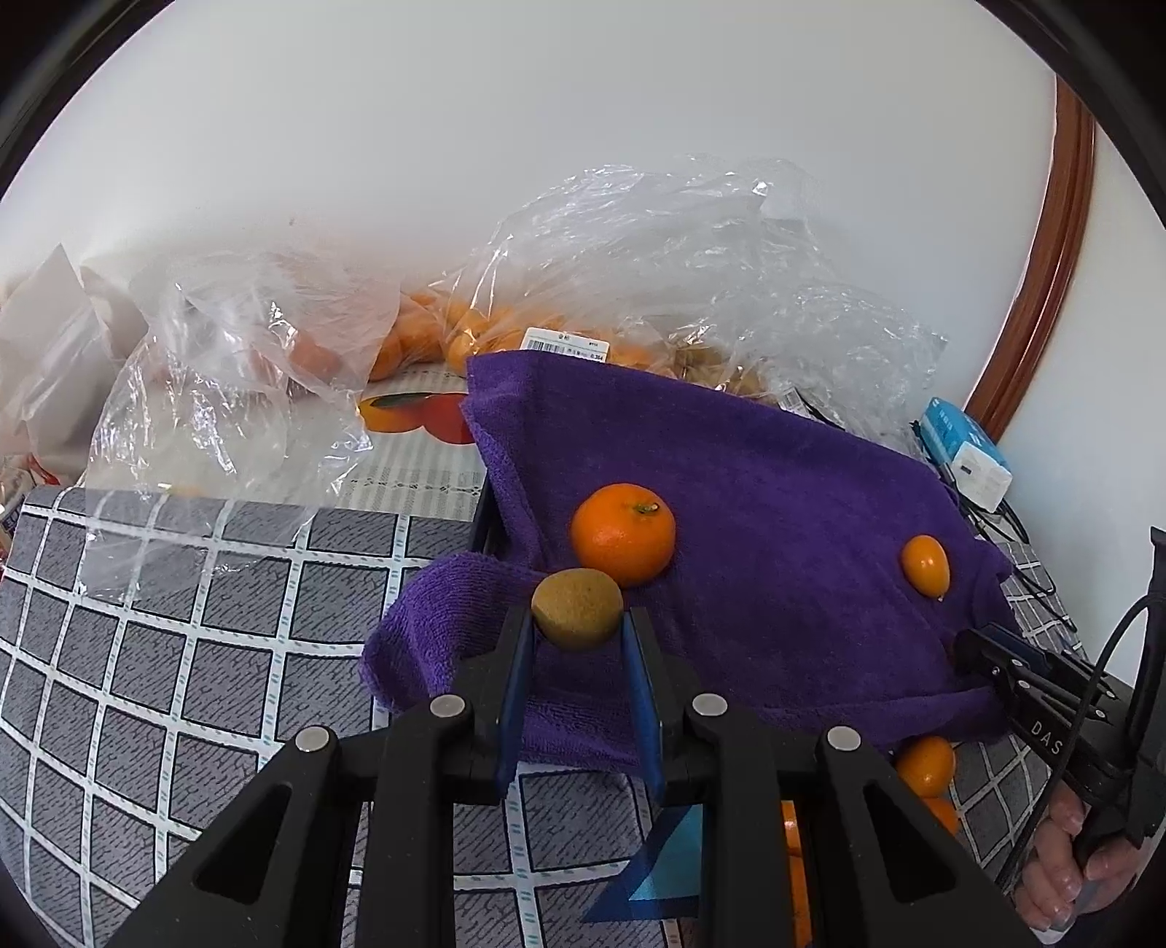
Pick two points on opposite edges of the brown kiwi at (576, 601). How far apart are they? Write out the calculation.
Actual size ≈ 2.2 cm
Endpoints: (564, 570), (594, 647)
Size in pixels = √((594 − 564)² + (647 − 570)²) = 83 px
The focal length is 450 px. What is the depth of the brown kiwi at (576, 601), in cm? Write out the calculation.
Distance = focal length × actual size ÷ size in pixels = 450 × 2.2 ÷ 83 = 11.9 cm
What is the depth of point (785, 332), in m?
0.321
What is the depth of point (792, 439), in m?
0.274
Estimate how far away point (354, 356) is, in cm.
19.4
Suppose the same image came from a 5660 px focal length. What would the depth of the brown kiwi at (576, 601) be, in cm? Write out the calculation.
Distance = focal length × actual size ÷ size in pixels = 5660 × 2.2 ÷ 83 = 150.0 cm
